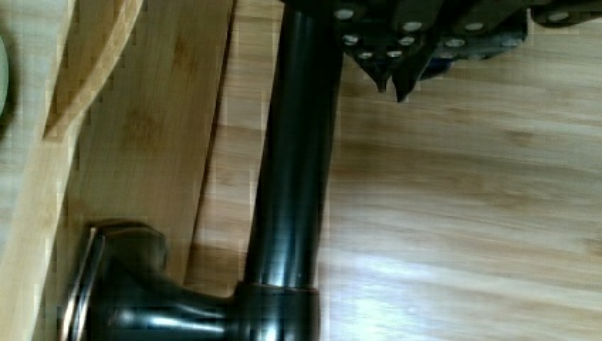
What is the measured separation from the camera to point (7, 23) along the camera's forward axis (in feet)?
0.747

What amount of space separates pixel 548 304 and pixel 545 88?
97 mm

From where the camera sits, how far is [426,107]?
8.21 inches

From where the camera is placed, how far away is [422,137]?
20.6 cm

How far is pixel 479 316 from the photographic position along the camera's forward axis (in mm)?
191

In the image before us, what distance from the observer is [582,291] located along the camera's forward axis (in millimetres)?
189

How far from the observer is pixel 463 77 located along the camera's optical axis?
20.9cm

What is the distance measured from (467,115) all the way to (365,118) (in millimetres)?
47

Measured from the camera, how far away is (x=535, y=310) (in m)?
0.189

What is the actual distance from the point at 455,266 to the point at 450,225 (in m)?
0.018

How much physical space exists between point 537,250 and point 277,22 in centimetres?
16.0

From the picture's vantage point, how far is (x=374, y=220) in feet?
0.662

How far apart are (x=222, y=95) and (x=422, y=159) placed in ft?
0.330

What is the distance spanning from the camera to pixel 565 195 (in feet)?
0.642

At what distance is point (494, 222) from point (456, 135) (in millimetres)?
43

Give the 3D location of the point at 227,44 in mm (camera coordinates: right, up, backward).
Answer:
(-39, 60, -217)

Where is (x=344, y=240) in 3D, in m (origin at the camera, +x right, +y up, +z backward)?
(0.017, -0.034, -0.202)

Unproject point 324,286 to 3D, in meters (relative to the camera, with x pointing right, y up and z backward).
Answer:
(0.008, -0.055, -0.199)
